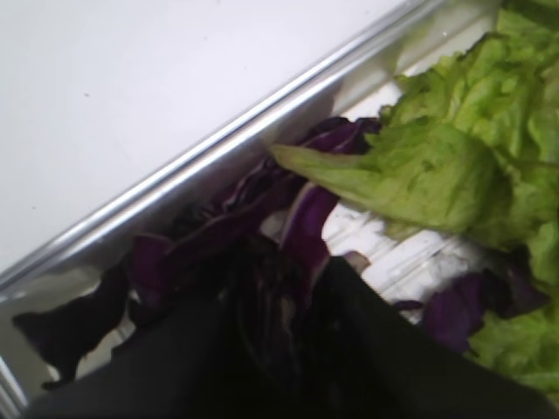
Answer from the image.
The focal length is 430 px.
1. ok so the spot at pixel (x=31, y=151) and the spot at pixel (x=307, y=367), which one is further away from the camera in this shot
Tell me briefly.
the spot at pixel (x=31, y=151)
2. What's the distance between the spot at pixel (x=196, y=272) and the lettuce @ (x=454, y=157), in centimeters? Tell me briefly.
About 7.9 centimeters.
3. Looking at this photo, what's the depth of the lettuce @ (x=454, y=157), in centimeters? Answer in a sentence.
It's roughly 12.2 centimeters from the lens.
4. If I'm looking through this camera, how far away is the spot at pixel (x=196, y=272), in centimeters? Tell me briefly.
Close to 11.1 centimeters.
